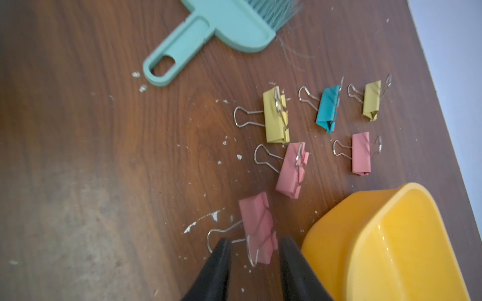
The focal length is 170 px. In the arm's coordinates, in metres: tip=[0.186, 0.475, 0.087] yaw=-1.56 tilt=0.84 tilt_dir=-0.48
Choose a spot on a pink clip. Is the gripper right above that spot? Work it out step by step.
Pink clip: pixel (292, 174)
Going straight down, the gripper lands at: (213, 229)
Offset right in the image ≈ 0.076 m
Offset up in the image ≈ 0.048 m
Image right, in the arm's axes = (cos(yaw), sin(yaw)) = (cos(-1.56), sin(-1.56)) = (0.011, -1.000)
Image up, in the arm's axes = (-sin(yaw), cos(yaw)) = (1.000, 0.011)
Move = offset right × image right + offset up × image up = 0.076 × (0.011, -1.000) + 0.048 × (1.000, 0.011) = (0.049, -0.075) m
Goal = tip + move = (0.186, 0.475) + (0.049, -0.075) = (0.235, 0.400) m
Length of the move = √(0.049² + (-0.075)²) = 0.090 m
Lined up (within 0.02 m)? 0.090 ≥ 0.02, so no
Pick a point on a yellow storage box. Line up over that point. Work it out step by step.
Yellow storage box: pixel (377, 251)
Going straight down, the gripper lands at: (213, 229)
Offset right in the image ≈ 0.232 m
Offset up in the image ≈ -0.040 m
Image right, in the arm's axes = (cos(yaw), sin(yaw)) = (cos(-1.56), sin(-1.56)) = (0.011, -1.000)
Image up, in the arm's axes = (-sin(yaw), cos(yaw)) = (1.000, 0.011)
Move = offset right × image right + offset up × image up = 0.232 × (0.011, -1.000) + (-0.040) × (1.000, 0.011) = (-0.037, -0.232) m
Goal = tip + move = (0.186, 0.475) + (-0.037, -0.232) = (0.149, 0.243) m
Length of the move = √((-0.037)² + (-0.232)²) = 0.235 m
Lined up before moving (within 0.02 m)? 0.235 ≥ 0.02, so no
